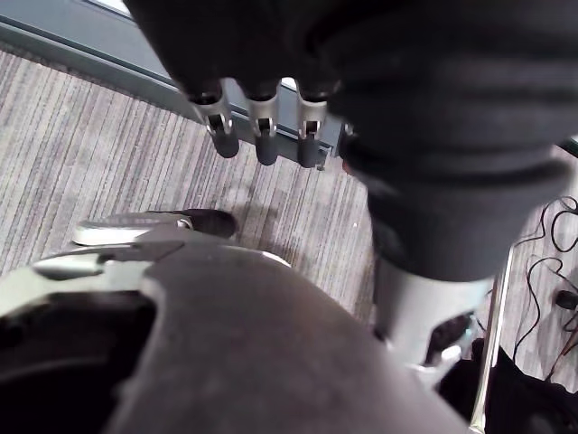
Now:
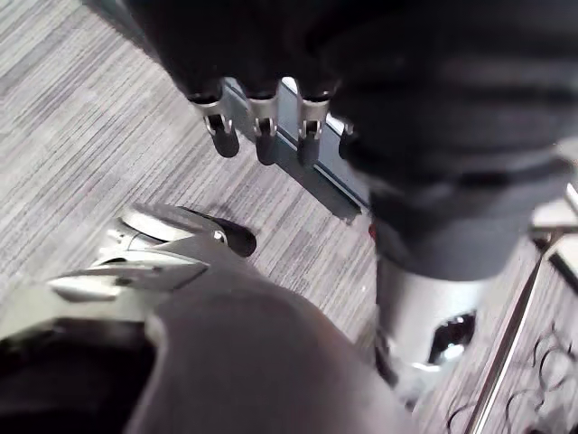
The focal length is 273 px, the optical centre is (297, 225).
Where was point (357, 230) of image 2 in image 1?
[331, 172]
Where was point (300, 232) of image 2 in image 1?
[274, 194]
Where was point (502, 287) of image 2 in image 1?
hidden
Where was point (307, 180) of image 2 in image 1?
hidden
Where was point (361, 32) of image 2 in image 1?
on the gripper
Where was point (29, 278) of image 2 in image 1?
hidden
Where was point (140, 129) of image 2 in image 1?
[72, 152]
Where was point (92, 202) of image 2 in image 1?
[60, 241]
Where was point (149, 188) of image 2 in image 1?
[108, 207]
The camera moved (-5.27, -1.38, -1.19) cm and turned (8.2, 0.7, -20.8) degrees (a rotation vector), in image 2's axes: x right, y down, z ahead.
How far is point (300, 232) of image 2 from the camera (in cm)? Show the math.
Match in image 1: (274, 194)
Lens distortion: small
Corrected for the turn = (274, 194) rotated by (-8.2, -0.7, 20.8) degrees = (276, 226)
Shift in x = 276 − 300 = -24 px
Pixels from centre = 276 − 297 = -21 px
Depth = (focal length × move right − pixels from centre × move ahead) / shift = (273 × (-5.27) − (-21) × (-1.19)) / (-24) = (-1438.71 − 24.99) / (-24) = -1463.7 / (-24) = 61.0 cm
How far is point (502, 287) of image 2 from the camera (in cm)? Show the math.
Match in image 1: hidden, so can't triangulate
Depth ≈ 78.7 cm
